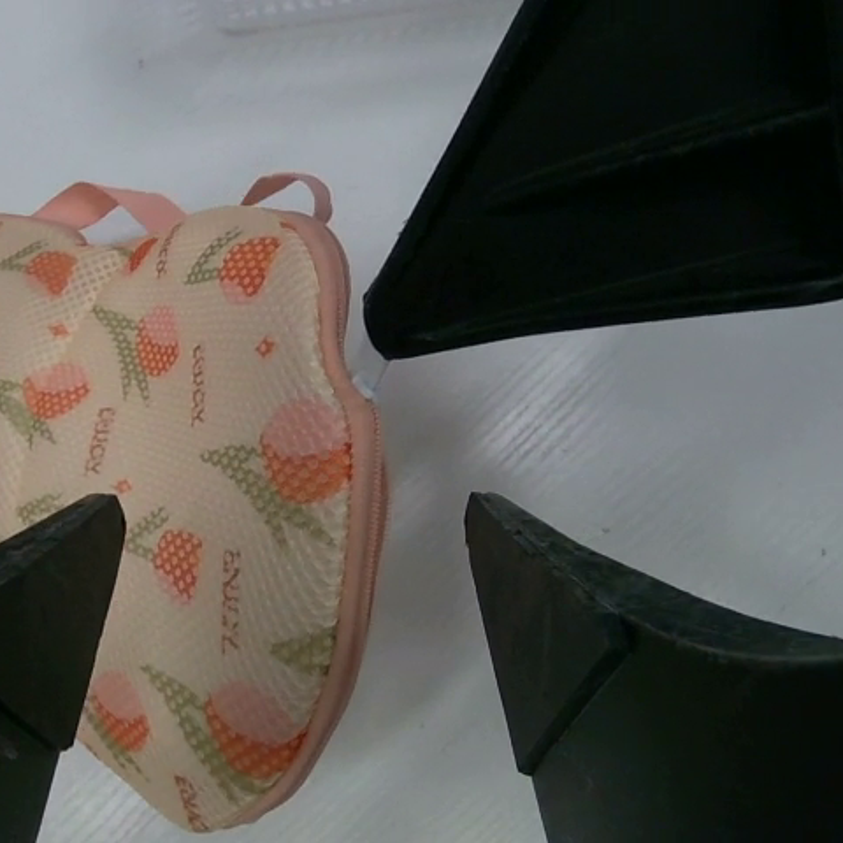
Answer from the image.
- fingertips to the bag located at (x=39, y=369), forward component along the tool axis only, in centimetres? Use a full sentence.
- The bag located at (x=39, y=369) lies ahead of the gripper tips, along the gripper axis, by 7.7 centimetres.
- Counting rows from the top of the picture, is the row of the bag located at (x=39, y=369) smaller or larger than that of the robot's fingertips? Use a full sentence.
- The row number is smaller for the bag located at (x=39, y=369).
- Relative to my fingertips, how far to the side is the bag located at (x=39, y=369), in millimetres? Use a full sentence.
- For the fingers to line up with the bag located at (x=39, y=369), the hand should shift 86 millimetres left.
